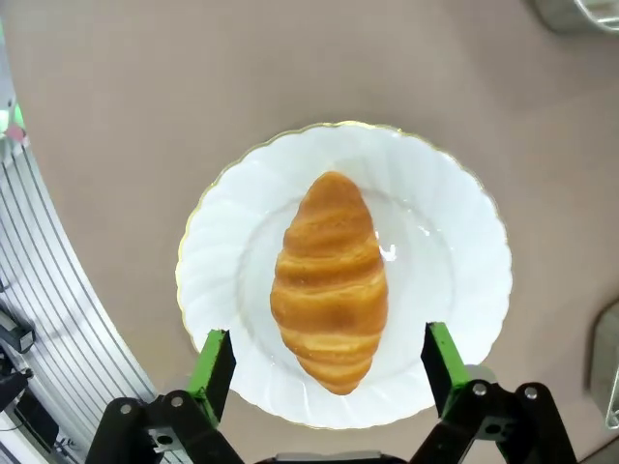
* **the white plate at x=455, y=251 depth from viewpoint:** 209 mm.
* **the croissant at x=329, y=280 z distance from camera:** 181 mm.
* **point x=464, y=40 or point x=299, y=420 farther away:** Point x=299, y=420.
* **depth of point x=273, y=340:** 240 mm.
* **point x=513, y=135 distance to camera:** 191 mm.
